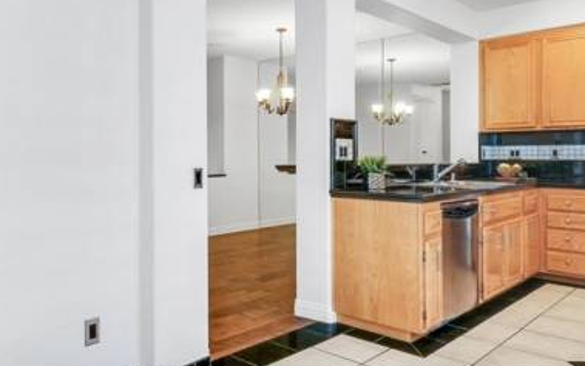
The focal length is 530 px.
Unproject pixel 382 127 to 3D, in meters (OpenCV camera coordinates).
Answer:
(1.79, -1.18, 11.18)

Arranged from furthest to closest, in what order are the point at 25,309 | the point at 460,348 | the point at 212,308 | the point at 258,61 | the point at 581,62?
the point at 258,61, the point at 581,62, the point at 212,308, the point at 460,348, the point at 25,309

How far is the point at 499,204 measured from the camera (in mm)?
4145

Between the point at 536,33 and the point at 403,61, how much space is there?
3294 mm

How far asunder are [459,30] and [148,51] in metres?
3.61

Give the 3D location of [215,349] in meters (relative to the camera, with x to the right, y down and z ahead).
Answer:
(-0.45, 0.94, 3.01)

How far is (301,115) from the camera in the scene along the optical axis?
3.61 meters

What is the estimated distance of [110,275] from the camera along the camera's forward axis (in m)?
2.38

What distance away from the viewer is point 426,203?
10.6ft

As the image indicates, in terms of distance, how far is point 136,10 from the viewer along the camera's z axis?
243cm

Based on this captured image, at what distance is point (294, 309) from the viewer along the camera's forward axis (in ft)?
12.3

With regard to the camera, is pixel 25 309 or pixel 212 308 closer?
pixel 25 309

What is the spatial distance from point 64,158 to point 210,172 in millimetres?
5395

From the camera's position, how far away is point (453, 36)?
17.3 feet

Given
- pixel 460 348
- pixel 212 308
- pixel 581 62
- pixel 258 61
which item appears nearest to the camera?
pixel 460 348

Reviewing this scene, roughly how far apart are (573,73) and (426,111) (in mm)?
6573

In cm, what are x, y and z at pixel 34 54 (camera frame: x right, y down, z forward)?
(-107, -53, 204)

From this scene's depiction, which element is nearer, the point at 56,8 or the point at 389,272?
the point at 56,8

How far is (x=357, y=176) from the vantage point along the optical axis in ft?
12.3

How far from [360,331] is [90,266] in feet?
6.01

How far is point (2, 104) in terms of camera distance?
1.94m

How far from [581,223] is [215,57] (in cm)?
492
